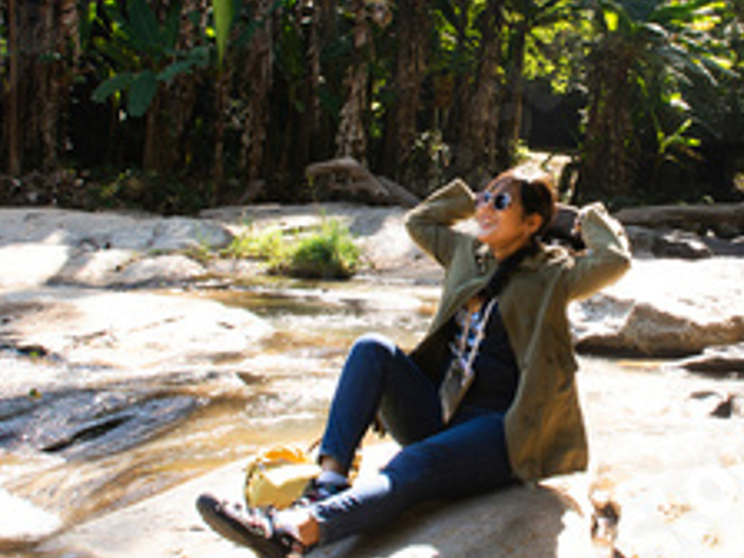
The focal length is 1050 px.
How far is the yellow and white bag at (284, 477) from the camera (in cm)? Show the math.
Edges: (244, 476), (316, 476)
Actual size: about 18.1 cm
Apparent size = 316 - 244 = 72 px
Depth = focal length * actual size / apparent size = 1050 * 18.1 / 72 = 264.0 cm
